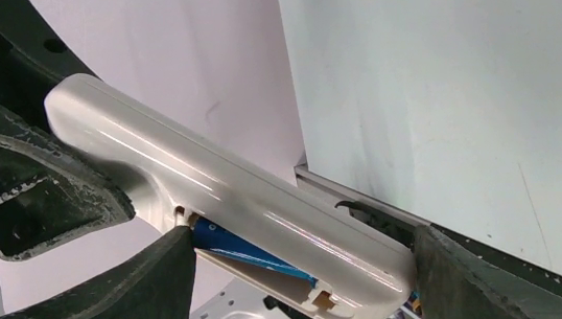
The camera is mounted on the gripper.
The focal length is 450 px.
The camera is separated from the spot at x=64, y=267 by 26.3 inches.
The estimated depth of the spot at x=249, y=258 from the camera is 5.5 inches.
In camera coordinates, the spot at x=270, y=145 has a depth of 29.2 inches.
The camera depth at the spot at x=323, y=46 is 21.4 inches.
The spot at x=120, y=29 is at a depth of 25.5 inches.
The camera depth at the spot at x=335, y=109 is 21.9 inches.
The spot at x=32, y=12 appears at a camera distance of 7.6 inches.
